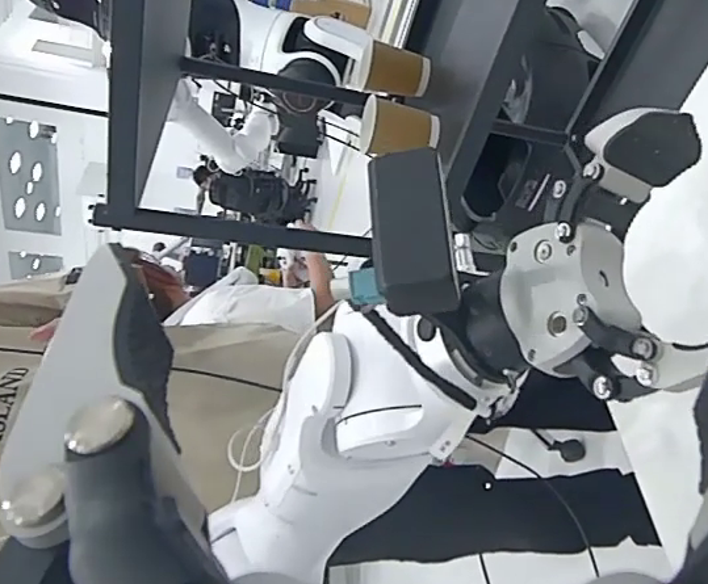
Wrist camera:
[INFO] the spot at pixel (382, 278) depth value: 25 cm.
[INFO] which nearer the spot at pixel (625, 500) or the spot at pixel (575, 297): The spot at pixel (575, 297).
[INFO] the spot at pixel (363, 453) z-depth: 41 cm.
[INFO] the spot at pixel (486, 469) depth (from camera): 109 cm.
